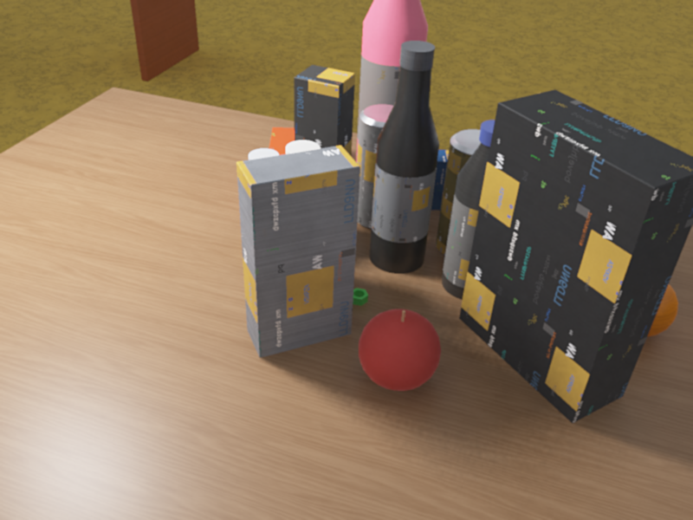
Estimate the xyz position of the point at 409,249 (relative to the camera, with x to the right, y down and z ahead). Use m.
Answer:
(0.064, -0.011, 0.696)

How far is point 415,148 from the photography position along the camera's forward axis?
630 millimetres

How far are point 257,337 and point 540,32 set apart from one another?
3484 millimetres

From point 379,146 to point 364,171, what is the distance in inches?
3.63

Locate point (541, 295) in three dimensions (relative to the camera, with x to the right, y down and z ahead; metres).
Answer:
(0.157, 0.029, 0.546)

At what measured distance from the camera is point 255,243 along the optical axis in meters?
0.532

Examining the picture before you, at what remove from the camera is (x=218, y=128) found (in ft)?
3.203

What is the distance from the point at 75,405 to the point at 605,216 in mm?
435

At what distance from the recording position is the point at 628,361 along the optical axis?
0.550 m

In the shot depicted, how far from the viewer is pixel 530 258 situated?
0.545m

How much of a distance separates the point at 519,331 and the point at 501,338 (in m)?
0.028

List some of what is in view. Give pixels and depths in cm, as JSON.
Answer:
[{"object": "box", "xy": [574, 246], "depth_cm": 50.0}]

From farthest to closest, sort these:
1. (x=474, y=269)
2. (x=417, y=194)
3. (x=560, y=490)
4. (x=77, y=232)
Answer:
(x=77, y=232), (x=417, y=194), (x=474, y=269), (x=560, y=490)

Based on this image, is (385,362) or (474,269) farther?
(474,269)

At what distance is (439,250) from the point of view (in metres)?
0.741

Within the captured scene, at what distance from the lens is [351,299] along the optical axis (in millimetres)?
609

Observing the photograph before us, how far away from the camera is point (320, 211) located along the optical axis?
0.539m

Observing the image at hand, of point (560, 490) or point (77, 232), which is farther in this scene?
point (77, 232)
